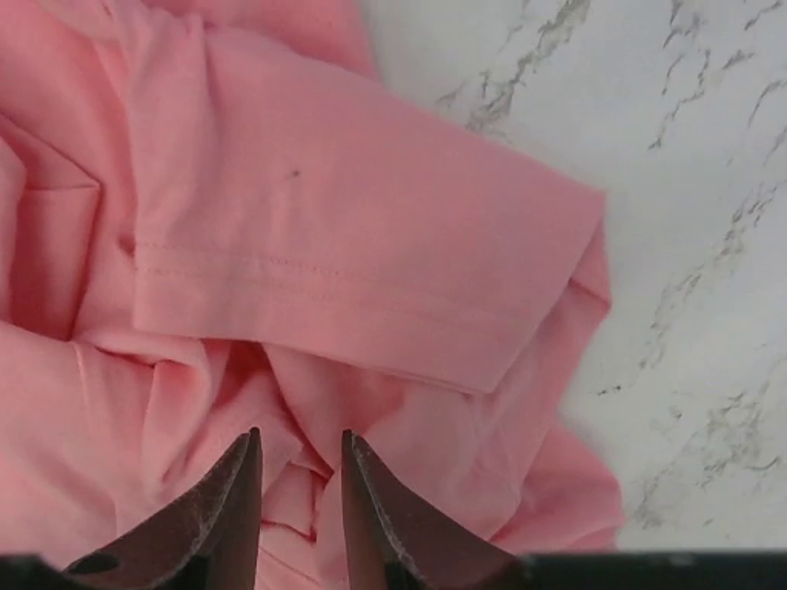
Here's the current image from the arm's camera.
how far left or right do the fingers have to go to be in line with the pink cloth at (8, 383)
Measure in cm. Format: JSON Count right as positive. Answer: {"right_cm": -8.4}
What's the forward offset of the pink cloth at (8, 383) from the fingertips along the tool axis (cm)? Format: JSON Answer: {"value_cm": 2.8}
